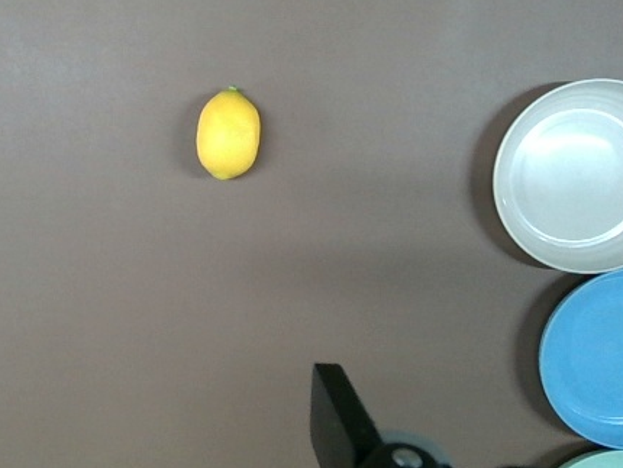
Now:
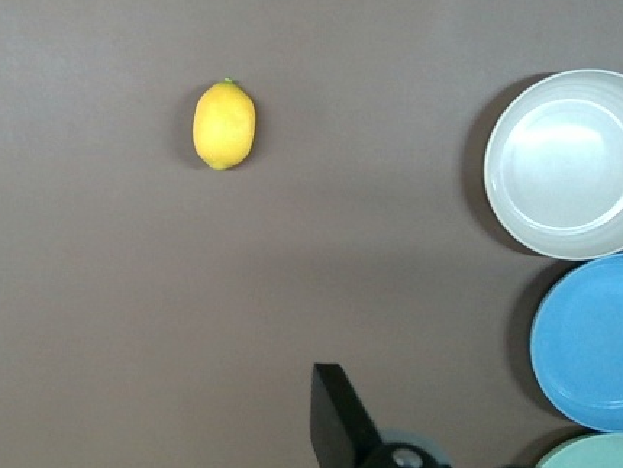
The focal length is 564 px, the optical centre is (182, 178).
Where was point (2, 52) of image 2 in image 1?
[2, 59]
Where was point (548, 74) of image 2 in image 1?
[560, 84]
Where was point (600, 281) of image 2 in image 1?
[611, 295]
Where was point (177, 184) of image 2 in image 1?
[180, 193]
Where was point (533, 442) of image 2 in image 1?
[542, 457]
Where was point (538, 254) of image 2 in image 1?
[547, 266]
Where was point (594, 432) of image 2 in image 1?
[604, 448]
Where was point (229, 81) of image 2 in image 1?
[234, 90]
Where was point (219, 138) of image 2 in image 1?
[223, 148]
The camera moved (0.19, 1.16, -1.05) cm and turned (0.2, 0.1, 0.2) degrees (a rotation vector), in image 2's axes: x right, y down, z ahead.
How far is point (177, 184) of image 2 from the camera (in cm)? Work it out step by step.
Same point in image 1: (180, 193)
Lens distortion: small
Corrected for the turn = (180, 193) rotated by (-0.2, -0.1, -0.2) degrees = (179, 195)
Parallax in y = 195 - 184 = 11 px
Pixels from centre = 195 - 178 = 17 px
Depth = (focal length × move down - pixels from centre × move ahead) / parallax = (564 × 1.16 - 17 × (-1.05)) / 11 = (654.24 - (-17.85)) / 11 = 672.09 / 11 = 61.1 cm
